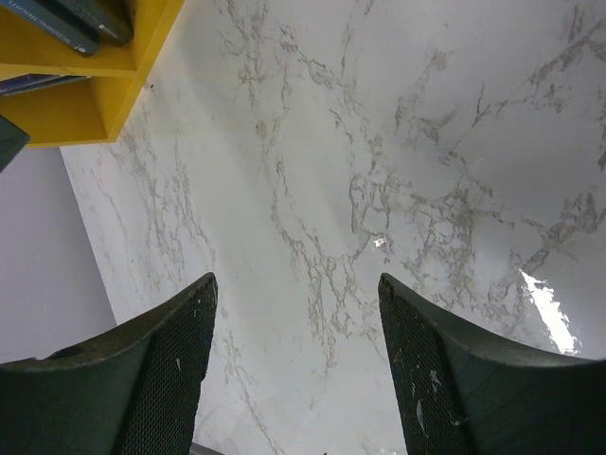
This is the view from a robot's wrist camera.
Question: Of the gripper's right or left sides in the wrist camera view, which one lacks the dark blue book at (15,84)?
Answer: Right.

Question: If I push the dark blue book at (15,84) from its left side, will it move toward the centre or away from the centre of the photo?
Answer: Toward the centre.

Question: If you cut the photo in half but wanted to keep the black book at (47,14), which half would you keep, right or left?
Answer: Left.

Question: Scanning the photo from top to bottom, which of the black book at (47,14) or the dark blue book at (15,84) would you reach last?
Answer: The dark blue book.

